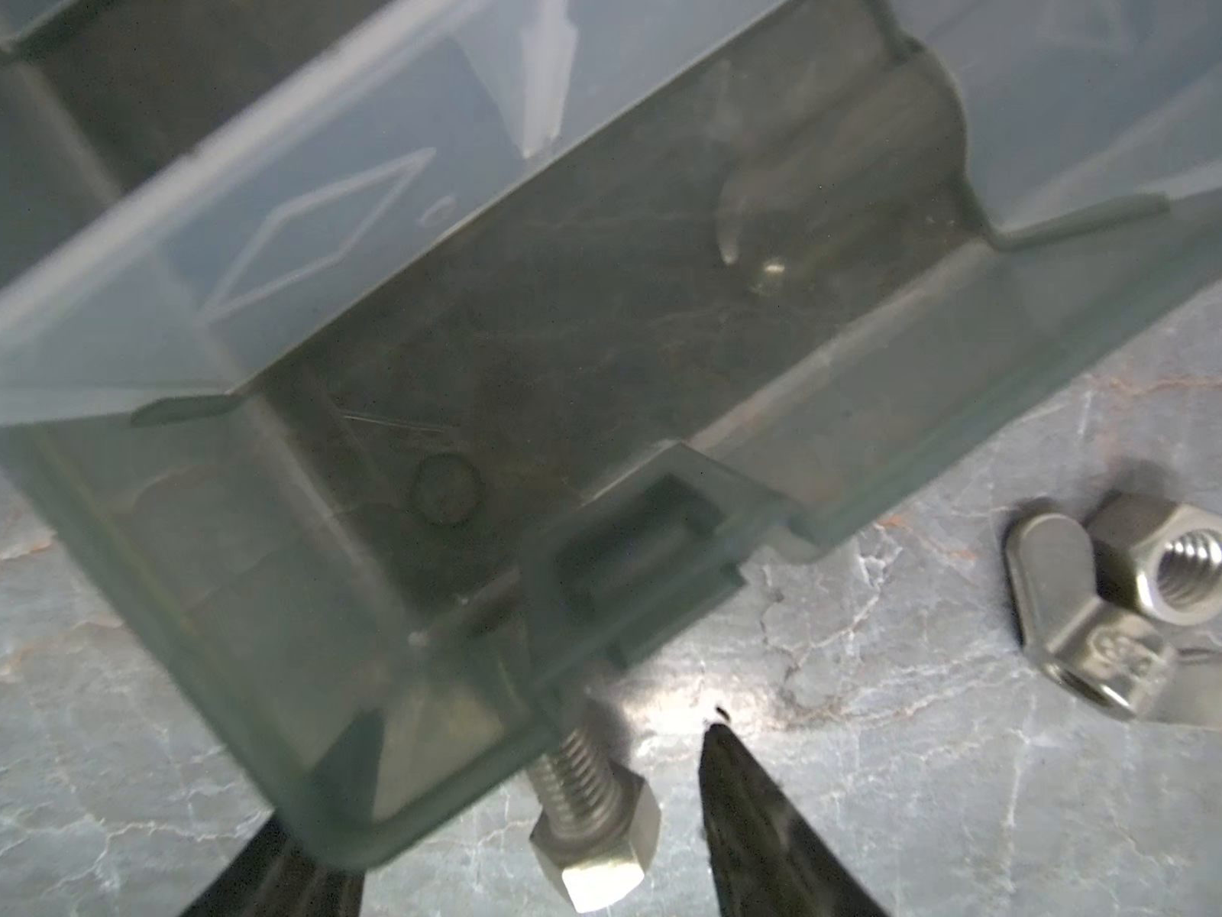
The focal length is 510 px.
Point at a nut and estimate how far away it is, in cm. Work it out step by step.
Position in the image: (596, 870)
Endpoints: (550, 880), (656, 800)
Span in the image = √((656 - 550)² + (880 - 800)²) = 133 px
Real span ≈ 2.5 cm
Distance from the camera = focal length × real span / span in the image = 510 × 2.5 / 133 = 9.6 cm
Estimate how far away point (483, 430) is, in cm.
10.5
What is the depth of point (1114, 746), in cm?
12.6
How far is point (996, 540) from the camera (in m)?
0.116
